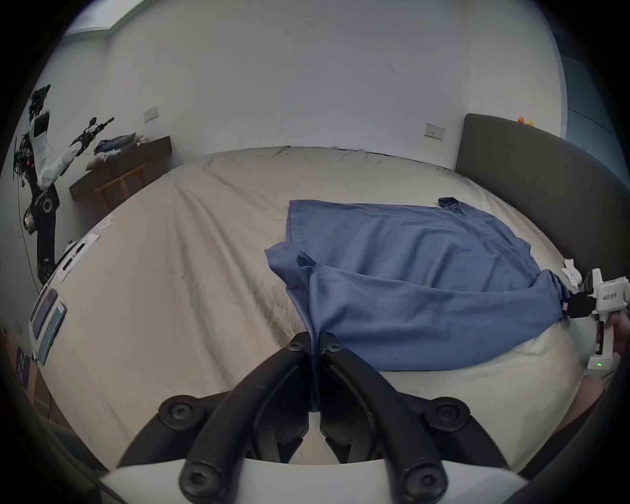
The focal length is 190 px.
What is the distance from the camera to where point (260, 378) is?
62 millimetres

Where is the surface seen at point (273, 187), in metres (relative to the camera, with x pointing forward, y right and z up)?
(0.528, -0.122, 0.191)

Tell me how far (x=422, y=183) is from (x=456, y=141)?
0.946m

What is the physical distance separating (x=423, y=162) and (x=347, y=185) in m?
1.021

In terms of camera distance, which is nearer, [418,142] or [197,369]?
[197,369]

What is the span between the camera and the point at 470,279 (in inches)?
9.53

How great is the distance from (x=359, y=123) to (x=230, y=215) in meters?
1.120

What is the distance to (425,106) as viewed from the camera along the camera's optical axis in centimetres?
89.6

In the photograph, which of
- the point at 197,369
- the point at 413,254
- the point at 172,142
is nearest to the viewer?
the point at 197,369

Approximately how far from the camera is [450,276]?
251mm

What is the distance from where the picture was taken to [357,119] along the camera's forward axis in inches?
40.10

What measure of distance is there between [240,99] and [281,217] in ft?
3.814

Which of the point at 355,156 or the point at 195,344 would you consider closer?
the point at 195,344

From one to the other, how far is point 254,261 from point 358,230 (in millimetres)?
192

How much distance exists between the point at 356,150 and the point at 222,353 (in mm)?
1339

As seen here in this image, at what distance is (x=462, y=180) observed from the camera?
0.867 meters

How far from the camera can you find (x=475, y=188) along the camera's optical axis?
767 millimetres

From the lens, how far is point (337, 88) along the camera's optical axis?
35.05 inches

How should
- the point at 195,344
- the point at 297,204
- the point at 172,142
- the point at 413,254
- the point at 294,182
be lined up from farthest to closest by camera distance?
1. the point at 172,142
2. the point at 294,182
3. the point at 297,204
4. the point at 413,254
5. the point at 195,344

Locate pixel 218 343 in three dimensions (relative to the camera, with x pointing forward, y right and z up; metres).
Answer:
(0.172, -0.106, -0.100)

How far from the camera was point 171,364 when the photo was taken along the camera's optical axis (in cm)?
14.2

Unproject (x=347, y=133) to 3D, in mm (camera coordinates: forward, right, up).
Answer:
(1089, 216, 793)
